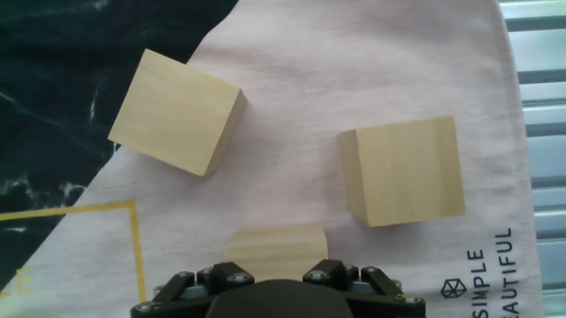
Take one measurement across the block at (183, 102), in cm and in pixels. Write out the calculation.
True size ~ 5.7 cm
Opposite edges: (160, 159), (198, 70)
Size in pixels = sqrt((198 - 160)**2 + (159 - 70)**2) = 97 px
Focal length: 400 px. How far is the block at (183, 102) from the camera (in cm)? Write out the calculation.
Distance from the camera = focal length * true size / size in pixels = 400 * 5.7 / 97 = 23.5 cm
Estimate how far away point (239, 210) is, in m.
0.295
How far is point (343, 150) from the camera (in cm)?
28.9
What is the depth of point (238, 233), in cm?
28.2
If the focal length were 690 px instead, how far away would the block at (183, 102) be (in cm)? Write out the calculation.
Distance from the camera = focal length * true size / size in pixels = 690 * 5.7 / 97 = 40.5 cm
